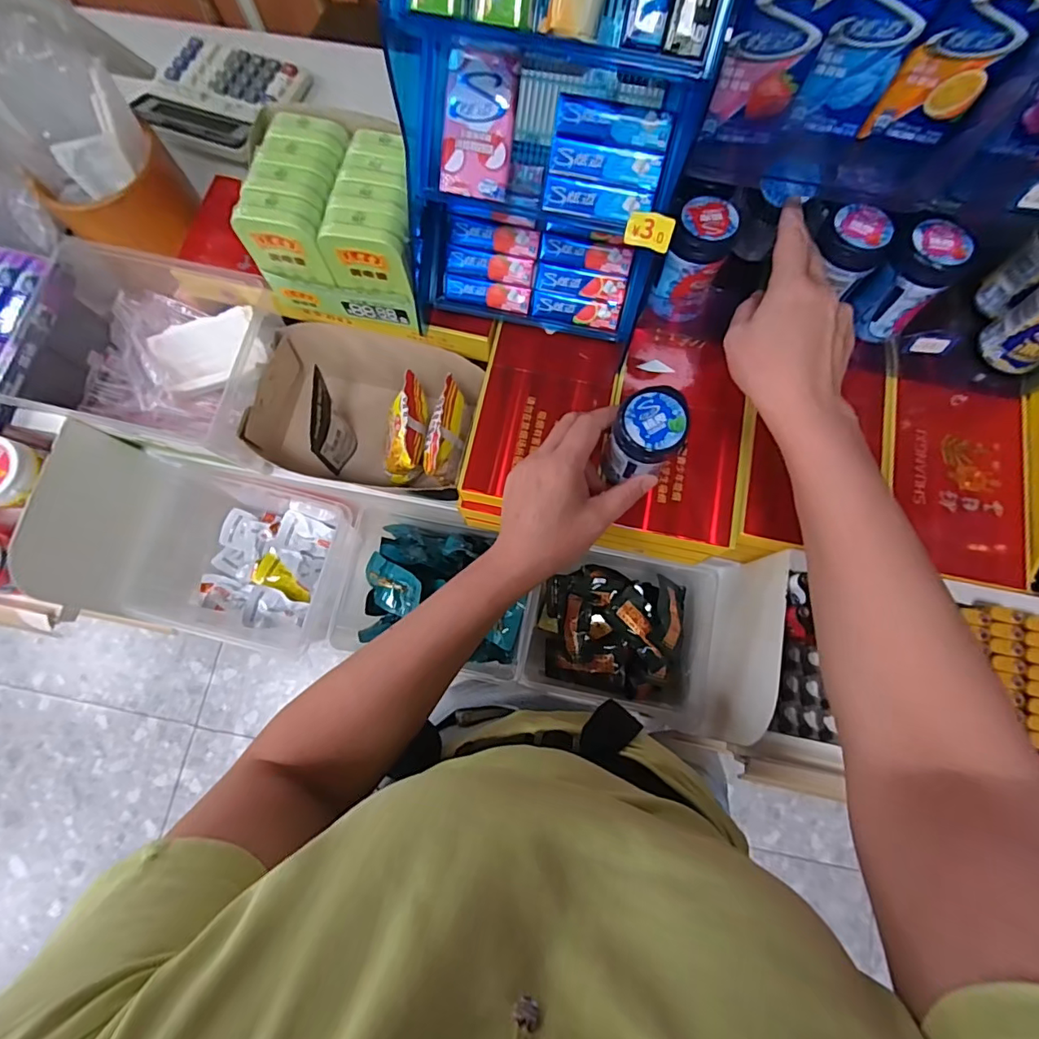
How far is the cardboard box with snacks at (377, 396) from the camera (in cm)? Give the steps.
Endpoints: (257, 385), (469, 431)
Physical size ≈ 20.4 cm
Size in the image = √((469 - 257)² + (431 - 385)²) = 217 px
Focal length ≈ 520 px
Depth = focal length · physical size / size in the image = 520 · 20.4 / 217 = 48.9 cm
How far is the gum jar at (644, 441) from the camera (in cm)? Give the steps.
Endpoints: (644, 387), (644, 475)
Physical size ≈ 6.3 cm
Size in the image = 475 - 387 = 88 px
Depth = focal length · physical size / size in the image = 520 · 6.3 / 88 = 37.2 cm
